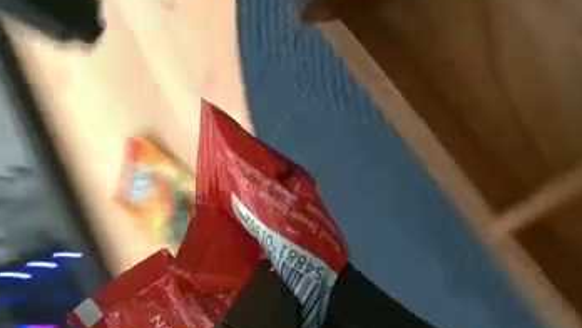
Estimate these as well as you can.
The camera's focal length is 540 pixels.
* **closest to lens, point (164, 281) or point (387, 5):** Point (164, 281)
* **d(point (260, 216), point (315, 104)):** 144 mm
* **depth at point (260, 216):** 96 mm
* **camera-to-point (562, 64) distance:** 161 mm
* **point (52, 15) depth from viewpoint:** 112 mm
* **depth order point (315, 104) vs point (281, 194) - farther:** Point (315, 104)
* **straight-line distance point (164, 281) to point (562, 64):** 127 mm
